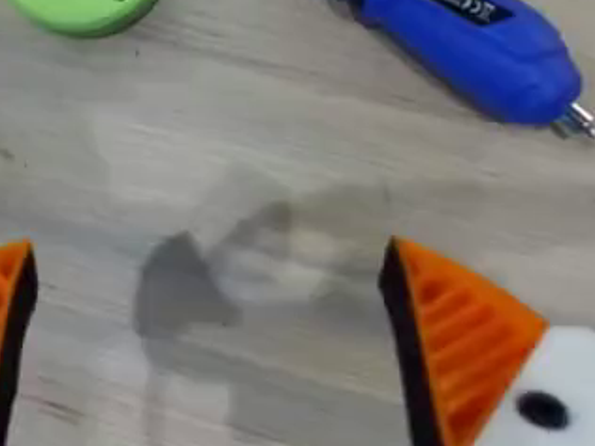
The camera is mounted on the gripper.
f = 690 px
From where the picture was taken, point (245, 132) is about 35.7 centimeters away.
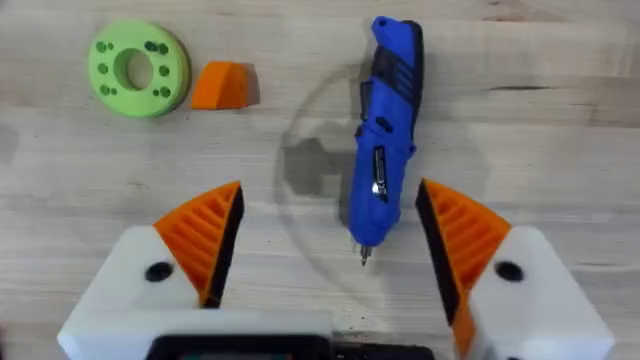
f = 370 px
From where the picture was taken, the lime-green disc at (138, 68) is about 35.4 centimeters away.
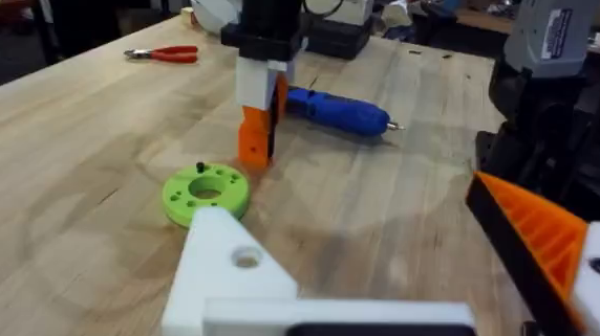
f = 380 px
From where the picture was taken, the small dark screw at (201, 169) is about 41.5 centimeters away.
